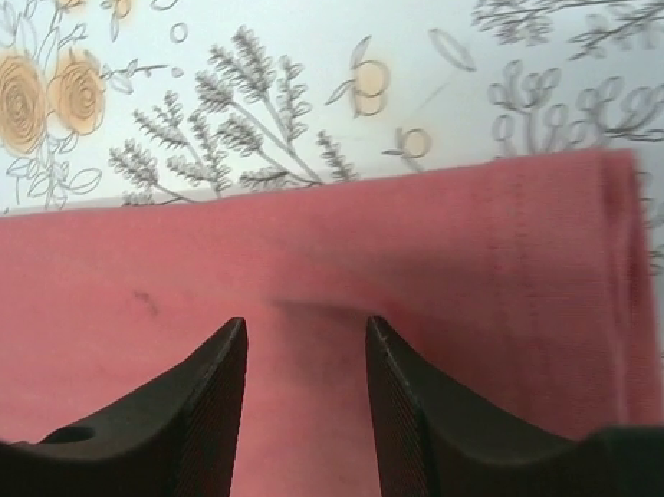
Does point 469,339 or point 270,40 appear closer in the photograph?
point 469,339

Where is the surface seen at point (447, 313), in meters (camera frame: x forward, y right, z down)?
(0.139, 0.028, 0.016)

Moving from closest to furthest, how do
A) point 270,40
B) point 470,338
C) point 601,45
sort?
point 601,45
point 470,338
point 270,40

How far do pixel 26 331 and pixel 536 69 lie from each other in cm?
22.8

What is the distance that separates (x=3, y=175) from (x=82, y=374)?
0.093 m

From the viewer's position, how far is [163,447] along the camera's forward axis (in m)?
0.069

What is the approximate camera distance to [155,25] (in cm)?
17.9

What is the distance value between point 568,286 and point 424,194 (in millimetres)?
39

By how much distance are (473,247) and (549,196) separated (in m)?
0.020

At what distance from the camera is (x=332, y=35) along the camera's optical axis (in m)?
0.147

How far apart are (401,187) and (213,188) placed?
65 millimetres

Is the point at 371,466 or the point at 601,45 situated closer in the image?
the point at 601,45

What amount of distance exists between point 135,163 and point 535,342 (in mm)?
141

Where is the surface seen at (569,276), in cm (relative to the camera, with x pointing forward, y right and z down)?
(12.2, 5.1, 0.6)

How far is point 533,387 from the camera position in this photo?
0.426 feet

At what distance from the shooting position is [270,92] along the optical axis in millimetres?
160

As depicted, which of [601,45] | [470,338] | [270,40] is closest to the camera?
[601,45]

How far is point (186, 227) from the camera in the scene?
0.183 m

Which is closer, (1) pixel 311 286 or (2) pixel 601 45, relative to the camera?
(2) pixel 601 45

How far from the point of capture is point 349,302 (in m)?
0.154

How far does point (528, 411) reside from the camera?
0.432ft

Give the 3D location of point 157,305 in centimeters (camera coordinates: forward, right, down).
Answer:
(19.5, -6.1, 2.0)

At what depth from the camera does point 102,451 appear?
6.2cm
